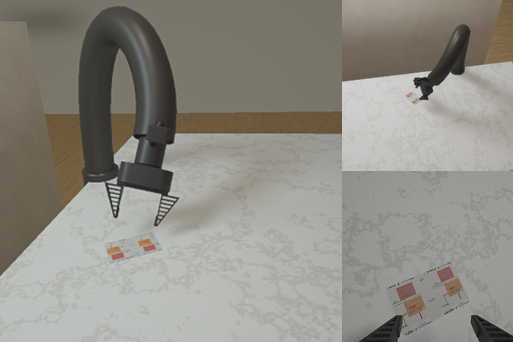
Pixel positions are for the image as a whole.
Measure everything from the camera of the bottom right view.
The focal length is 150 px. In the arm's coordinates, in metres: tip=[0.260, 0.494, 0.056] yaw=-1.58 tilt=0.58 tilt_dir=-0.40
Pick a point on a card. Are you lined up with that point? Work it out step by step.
Card: pixel (427, 297)
Going straight down, the gripper lands at: (427, 315)
Gap right in the image ≈ 0.001 m
Gap up in the image ≈ 0.020 m
Image right, in the arm's axes = (cos(yaw), sin(yaw)) = (cos(-1.58), sin(-1.58)) = (-0.009, -1.000)
Image up, in the arm's axes = (-sin(yaw), cos(yaw)) = (1.000, -0.009)
Move = gap right × image right + gap up × image up = 0.001 × (-0.009, -1.000) + 0.020 × (1.000, -0.009) = (0.020, -0.001) m
New position = tip + move = (0.260, 0.494) + (0.020, -0.001) = (0.280, 0.493) m
Distance to move = √(0.020² + (-0.001)²) = 0.02002 m
Lined up (within 0.02 m)? 0.02002 ≥ 0.02, so no
